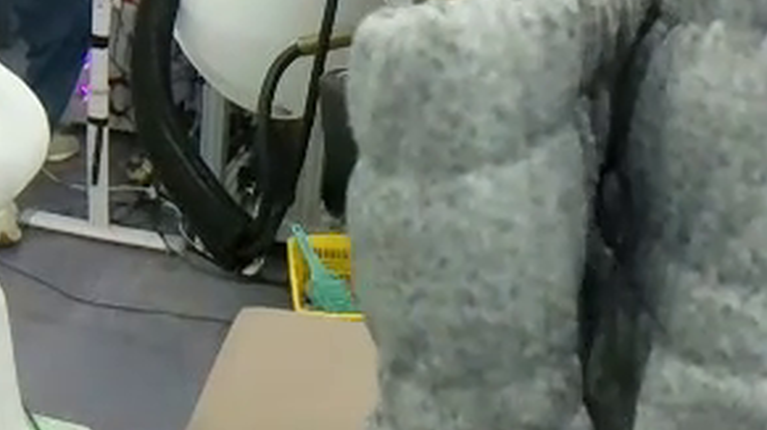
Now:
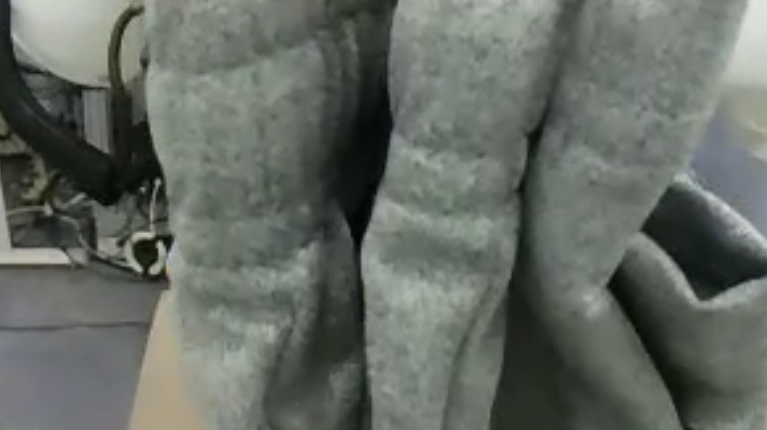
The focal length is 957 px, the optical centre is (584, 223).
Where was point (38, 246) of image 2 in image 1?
[136, 226]
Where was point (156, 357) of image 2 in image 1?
[222, 375]
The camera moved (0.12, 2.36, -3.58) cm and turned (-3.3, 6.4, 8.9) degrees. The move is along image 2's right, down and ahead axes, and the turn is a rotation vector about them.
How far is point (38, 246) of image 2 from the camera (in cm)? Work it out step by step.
Match in image 1: (136, 226)
Lens distortion: too large to triangulate
Depth by eye ≈ 244.0 cm
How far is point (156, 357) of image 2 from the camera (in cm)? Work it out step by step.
Match in image 1: (222, 375)
Lens distortion: too large to triangulate
Depth by eye ≈ 81.5 cm
